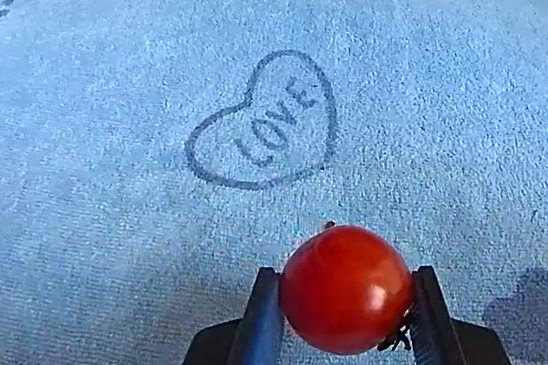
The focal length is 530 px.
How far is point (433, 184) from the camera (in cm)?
20.8
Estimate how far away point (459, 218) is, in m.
0.197
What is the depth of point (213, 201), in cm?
18.5
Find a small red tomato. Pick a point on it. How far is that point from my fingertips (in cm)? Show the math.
Where the fingertips would meet: pixel (345, 285), depth ≈ 13.1 cm
Small red tomato: pixel (343, 288), depth ≈ 10.6 cm
Forward = object depth − fingertip depth = 10.6 − 13.1 = -2.5 cm
Right of the fingertips ≈ 0.0 cm
Down from the fingertips ≈ -0.6 cm
Straight-line distance = √(forward² + right² + down²) = √((-2.5)² + 0.0² + (-0.6)²) = 2.6 cm
